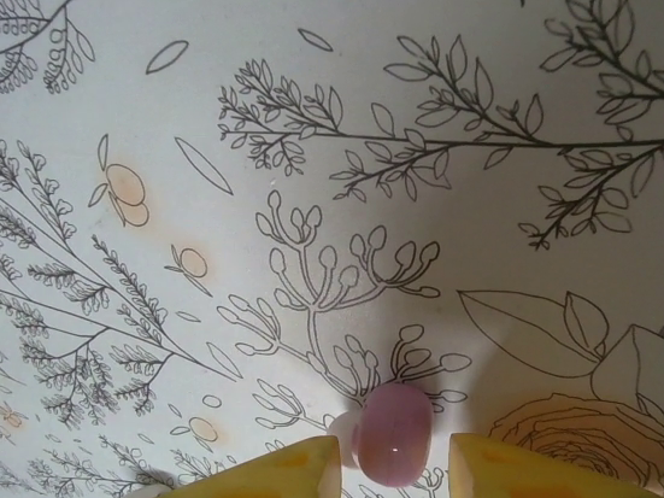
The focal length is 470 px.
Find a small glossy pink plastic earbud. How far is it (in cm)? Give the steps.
Location: (392, 433)
Edges: (384, 485), (399, 384)
Size in pixels = √((399 - 384)² + (485 - 384)²) = 102 px
Actual size ≈ 2.0 cm
Depth = focal length · actual size / size in pixels = 470 · 2.0 / 102 = 9.2 cm
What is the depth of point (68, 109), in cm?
9.1
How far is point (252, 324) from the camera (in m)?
0.102
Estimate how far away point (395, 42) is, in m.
0.065
